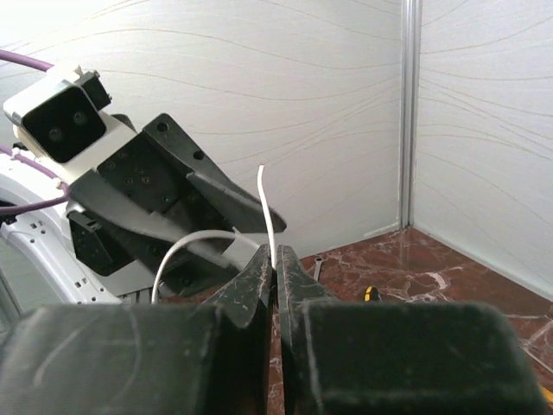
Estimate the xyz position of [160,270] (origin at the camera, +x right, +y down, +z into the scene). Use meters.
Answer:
(-0.074, 0.038, 0.212)

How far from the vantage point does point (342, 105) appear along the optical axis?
33.07 inches

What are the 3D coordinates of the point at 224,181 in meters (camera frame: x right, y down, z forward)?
(-0.034, -0.018, 0.210)

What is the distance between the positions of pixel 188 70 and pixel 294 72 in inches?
9.29

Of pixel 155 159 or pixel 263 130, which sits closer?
pixel 155 159

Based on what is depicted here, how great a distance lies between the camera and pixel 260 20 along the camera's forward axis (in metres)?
0.718

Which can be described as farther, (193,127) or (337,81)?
(337,81)

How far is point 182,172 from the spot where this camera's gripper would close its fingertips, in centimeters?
10.7

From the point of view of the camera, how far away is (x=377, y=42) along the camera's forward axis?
818mm

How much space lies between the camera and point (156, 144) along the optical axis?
0.738 ft

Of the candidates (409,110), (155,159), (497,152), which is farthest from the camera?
(409,110)

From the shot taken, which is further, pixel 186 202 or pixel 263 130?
pixel 263 130

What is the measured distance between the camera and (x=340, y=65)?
80.6cm

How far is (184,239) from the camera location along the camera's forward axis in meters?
0.185

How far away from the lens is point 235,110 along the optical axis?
29.90 inches

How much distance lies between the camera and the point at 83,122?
0.220 meters

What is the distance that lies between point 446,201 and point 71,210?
2.678ft

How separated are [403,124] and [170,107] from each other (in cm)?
59.6

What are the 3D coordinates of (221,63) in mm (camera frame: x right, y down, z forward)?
(-122, -312, 719)

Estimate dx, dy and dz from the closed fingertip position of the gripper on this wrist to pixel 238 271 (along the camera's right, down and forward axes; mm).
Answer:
(-15, 13, 23)

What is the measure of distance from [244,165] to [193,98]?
18.6 cm

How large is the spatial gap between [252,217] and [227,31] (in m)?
0.635

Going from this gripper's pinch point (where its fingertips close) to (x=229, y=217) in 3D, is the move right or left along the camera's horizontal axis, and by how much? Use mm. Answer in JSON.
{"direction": "left", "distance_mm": 27}

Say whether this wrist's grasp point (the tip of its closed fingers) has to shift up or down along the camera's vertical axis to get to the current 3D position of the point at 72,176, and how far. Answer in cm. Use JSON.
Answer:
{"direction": "up", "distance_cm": 3.9}

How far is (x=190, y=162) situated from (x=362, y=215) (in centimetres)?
80.6

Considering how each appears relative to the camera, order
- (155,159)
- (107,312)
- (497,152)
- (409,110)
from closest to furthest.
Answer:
1. (107,312)
2. (155,159)
3. (497,152)
4. (409,110)

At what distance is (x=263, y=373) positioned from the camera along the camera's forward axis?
63 millimetres
